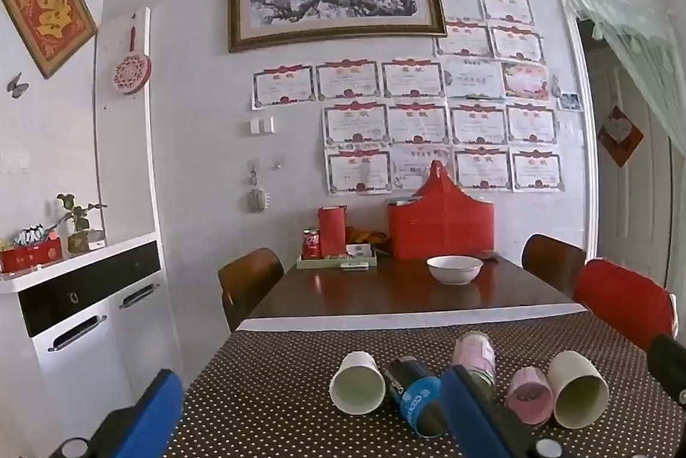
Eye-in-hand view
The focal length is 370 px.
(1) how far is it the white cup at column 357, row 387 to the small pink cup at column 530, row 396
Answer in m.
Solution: 0.217m.
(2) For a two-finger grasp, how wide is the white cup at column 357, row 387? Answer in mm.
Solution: 69mm.
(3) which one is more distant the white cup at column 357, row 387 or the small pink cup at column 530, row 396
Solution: The white cup.
